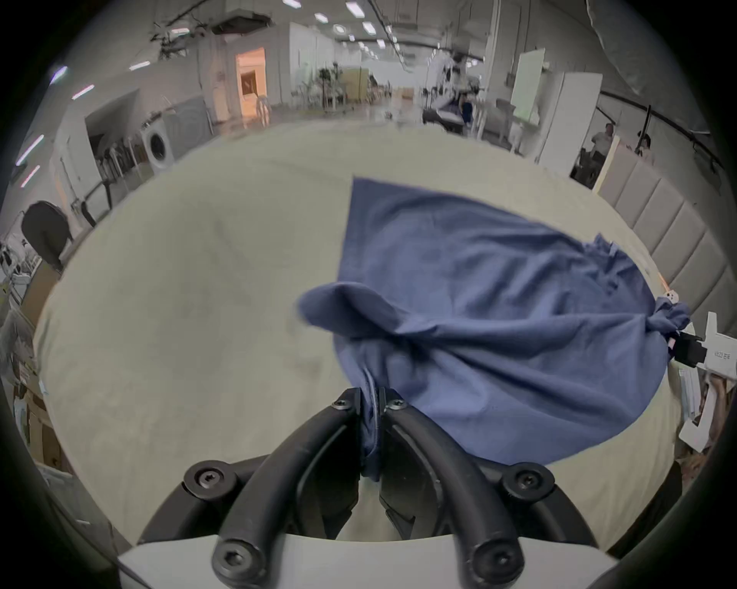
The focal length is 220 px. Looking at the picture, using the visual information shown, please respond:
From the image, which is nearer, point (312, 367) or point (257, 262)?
point (312, 367)

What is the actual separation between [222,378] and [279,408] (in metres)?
0.048

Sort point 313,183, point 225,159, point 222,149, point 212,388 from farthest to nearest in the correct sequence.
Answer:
point 222,149 > point 225,159 > point 313,183 > point 212,388

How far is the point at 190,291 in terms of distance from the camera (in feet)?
0.538

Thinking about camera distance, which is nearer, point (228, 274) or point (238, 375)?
point (238, 375)

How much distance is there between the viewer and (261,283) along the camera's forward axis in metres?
0.176

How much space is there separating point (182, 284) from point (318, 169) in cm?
28.4

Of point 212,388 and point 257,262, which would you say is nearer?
point 212,388

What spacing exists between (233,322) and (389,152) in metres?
0.471

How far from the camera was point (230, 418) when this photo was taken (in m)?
0.109

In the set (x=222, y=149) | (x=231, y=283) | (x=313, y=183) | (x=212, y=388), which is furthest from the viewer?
(x=222, y=149)

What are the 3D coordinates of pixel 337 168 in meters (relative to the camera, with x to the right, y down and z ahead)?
(-0.055, -0.221, 0.338)

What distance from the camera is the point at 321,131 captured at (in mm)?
552

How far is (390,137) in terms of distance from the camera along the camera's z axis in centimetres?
53.9

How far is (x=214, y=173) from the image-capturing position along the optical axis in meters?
0.346

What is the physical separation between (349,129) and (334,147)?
249mm

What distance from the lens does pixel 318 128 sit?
590 millimetres

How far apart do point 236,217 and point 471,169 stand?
0.491 m

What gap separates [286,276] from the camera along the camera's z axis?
18.3 centimetres

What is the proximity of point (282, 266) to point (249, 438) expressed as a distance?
0.143 metres

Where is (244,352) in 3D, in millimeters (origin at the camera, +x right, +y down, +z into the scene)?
(-90, 41, 138)

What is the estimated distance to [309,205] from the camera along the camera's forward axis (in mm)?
255

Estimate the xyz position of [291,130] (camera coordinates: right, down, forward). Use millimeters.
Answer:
(-265, -567, 581)
